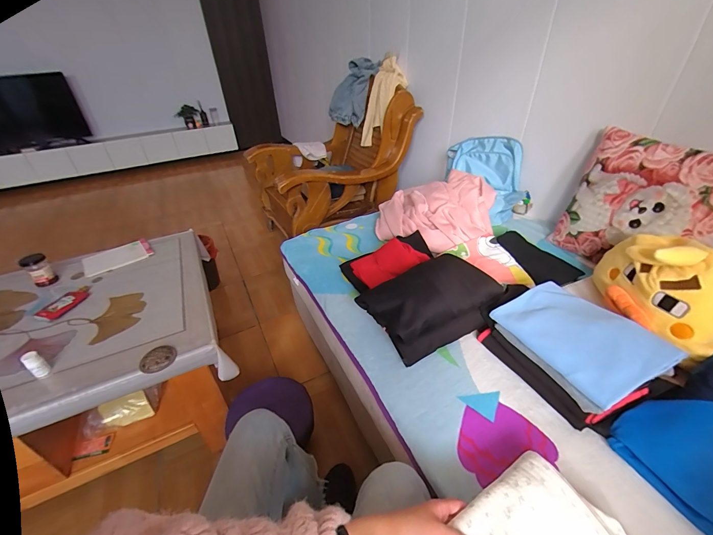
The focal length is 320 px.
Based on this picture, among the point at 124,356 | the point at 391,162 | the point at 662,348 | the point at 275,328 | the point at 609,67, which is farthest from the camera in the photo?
the point at 391,162

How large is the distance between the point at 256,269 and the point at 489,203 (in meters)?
1.371

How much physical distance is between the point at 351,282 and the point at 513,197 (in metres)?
0.728

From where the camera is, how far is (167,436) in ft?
2.908

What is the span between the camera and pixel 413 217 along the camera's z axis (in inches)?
43.91

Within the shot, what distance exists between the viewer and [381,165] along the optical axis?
1665mm

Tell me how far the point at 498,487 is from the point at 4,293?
52.87 inches

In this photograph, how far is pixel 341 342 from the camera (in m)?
0.840

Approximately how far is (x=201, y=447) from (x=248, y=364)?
35.7 centimetres

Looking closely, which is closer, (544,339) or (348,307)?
(544,339)

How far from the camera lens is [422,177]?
192.8 centimetres

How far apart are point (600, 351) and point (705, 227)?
0.507m

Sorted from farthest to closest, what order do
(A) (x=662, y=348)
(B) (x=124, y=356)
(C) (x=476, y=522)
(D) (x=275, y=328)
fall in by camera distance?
(D) (x=275, y=328), (B) (x=124, y=356), (A) (x=662, y=348), (C) (x=476, y=522)

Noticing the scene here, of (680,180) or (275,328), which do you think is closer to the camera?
(680,180)

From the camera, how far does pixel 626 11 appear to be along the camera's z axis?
0.941m

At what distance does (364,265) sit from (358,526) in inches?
26.87

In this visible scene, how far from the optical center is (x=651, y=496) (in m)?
0.503

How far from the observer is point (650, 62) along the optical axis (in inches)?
38.49

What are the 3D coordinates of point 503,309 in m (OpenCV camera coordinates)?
(0.324, 0.094, 0.713)

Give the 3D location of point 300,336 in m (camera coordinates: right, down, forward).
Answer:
(-0.237, 0.291, 1.354)

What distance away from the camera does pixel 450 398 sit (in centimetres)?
66.6

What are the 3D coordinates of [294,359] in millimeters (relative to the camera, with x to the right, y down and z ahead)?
(-256, 377, 1315)

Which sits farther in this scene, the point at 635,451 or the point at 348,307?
the point at 348,307
